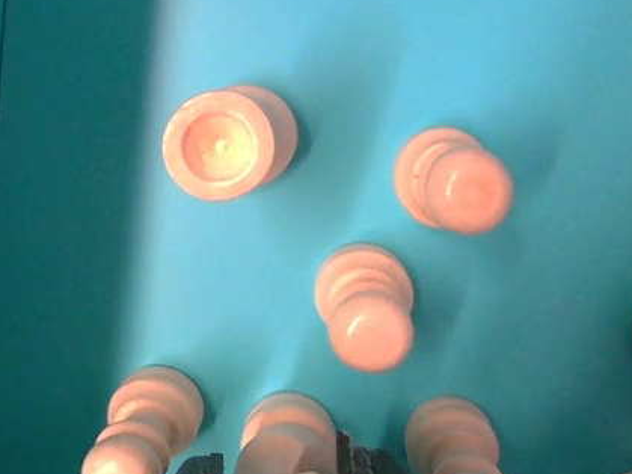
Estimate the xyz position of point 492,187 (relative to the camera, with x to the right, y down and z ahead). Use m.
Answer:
(0.022, -0.006, 0.082)

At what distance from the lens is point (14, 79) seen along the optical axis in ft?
0.35

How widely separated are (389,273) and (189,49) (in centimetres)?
4.9

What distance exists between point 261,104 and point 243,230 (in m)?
0.02

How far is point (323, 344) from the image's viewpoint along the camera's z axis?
113 millimetres

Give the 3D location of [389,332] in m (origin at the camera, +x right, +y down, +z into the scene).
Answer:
(0.010, 0.013, 0.086)

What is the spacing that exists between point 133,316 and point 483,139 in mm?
67

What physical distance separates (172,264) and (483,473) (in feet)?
0.20

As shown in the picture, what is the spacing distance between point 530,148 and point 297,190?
0.125ft

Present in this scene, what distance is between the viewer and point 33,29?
0.10m

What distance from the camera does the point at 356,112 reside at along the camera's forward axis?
106 mm

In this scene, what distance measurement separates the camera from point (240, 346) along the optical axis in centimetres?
11.3

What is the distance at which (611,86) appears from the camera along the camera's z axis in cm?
10.5

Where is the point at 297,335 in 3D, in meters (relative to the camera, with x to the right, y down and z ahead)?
(-0.003, 0.017, 0.113)

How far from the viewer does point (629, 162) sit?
107 mm

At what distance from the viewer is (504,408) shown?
0.12 m

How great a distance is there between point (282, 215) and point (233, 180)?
0.03 metres

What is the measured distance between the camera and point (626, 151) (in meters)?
0.11
